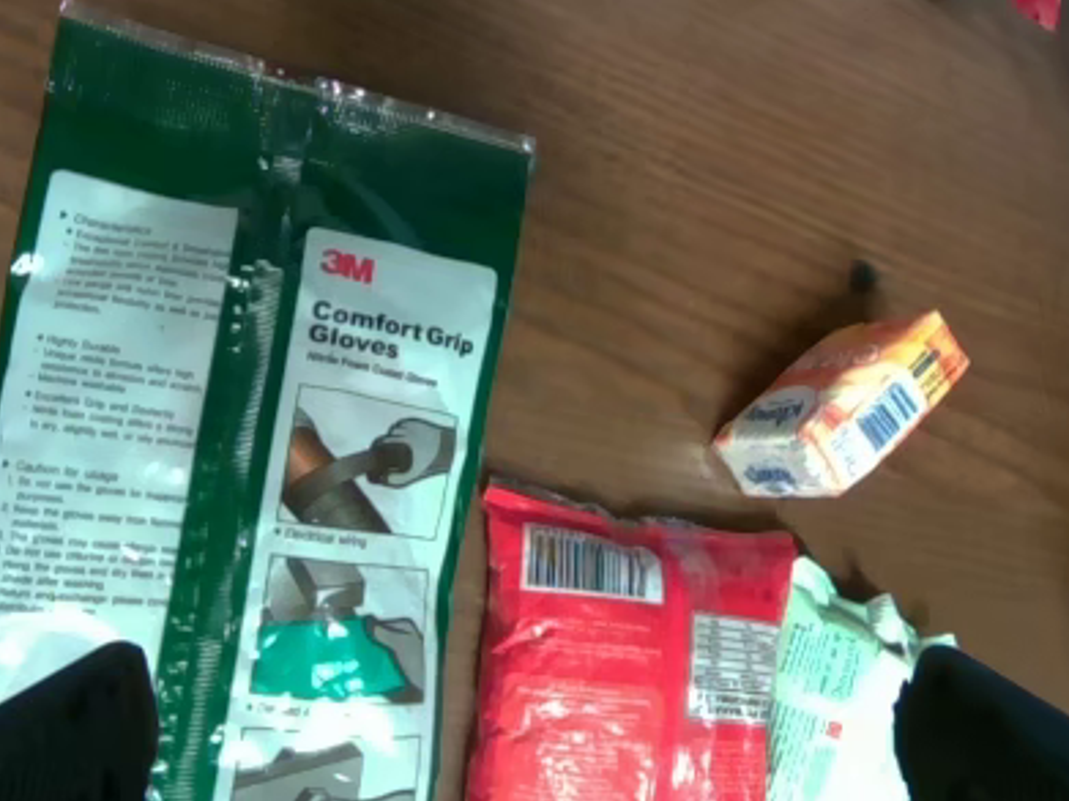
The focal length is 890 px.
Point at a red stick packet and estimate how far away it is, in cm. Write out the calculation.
Location: (613, 788)
Endpoints: (482, 678), (769, 695)
Apparent size = sqrt((769 - 482)^2 + (695 - 678)^2) = 288 px
Physical size ≈ 9.0 cm
Distance = focal length * physical size / apparent size = 890 * 9.0 / 288 = 27.8 cm
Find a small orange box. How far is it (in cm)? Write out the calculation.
Location: (857, 392)
Endpoints: (748, 492), (940, 318)
Apparent size = sqrt((940 - 748)^2 + (492 - 318)^2) = 259 px
Physical size ≈ 8.6 cm
Distance = focal length * physical size / apparent size = 890 * 8.6 / 259 = 29.6 cm
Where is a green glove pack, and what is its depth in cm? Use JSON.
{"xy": [269, 241], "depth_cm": 25.4}
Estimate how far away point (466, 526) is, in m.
0.28
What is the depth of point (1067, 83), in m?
0.41
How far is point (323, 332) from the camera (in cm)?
25.7
